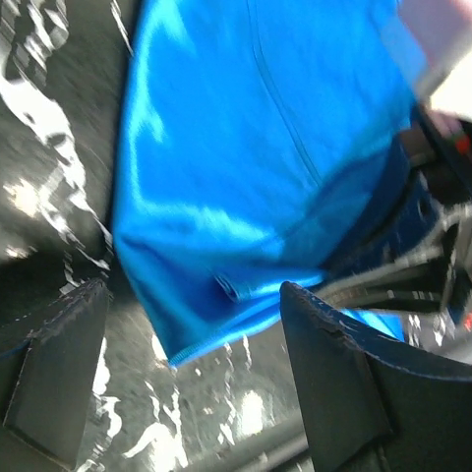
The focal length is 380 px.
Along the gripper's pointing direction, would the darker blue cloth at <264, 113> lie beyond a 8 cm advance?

yes

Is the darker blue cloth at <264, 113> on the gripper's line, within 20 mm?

no

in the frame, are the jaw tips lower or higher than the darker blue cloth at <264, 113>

lower

